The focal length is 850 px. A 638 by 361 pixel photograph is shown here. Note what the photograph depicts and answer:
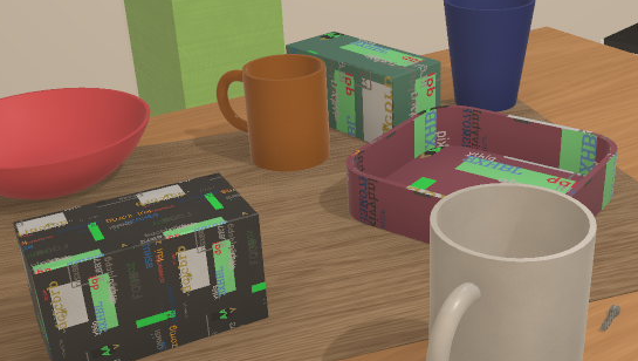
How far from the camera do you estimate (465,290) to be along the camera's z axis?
374mm

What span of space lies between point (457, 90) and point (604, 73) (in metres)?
0.185

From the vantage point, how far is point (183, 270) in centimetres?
47.7

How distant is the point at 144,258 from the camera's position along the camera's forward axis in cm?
46.4

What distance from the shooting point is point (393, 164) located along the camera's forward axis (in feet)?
2.234

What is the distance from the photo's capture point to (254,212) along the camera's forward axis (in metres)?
0.486

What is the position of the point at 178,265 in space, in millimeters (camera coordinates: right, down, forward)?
(-77, 47, 475)

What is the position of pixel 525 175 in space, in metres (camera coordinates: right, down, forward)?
(0.162, -0.004, 0.666)

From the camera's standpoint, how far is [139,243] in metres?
0.461

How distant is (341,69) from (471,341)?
391 millimetres

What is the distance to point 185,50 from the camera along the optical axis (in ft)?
8.747

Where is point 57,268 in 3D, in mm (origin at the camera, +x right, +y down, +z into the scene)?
(-134, 45, 444)

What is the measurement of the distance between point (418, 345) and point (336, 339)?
48mm

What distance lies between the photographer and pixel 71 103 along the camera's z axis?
769 mm

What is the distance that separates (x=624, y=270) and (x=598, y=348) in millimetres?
88

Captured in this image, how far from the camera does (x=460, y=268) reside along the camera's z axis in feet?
1.261

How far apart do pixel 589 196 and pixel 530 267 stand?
23.6 cm
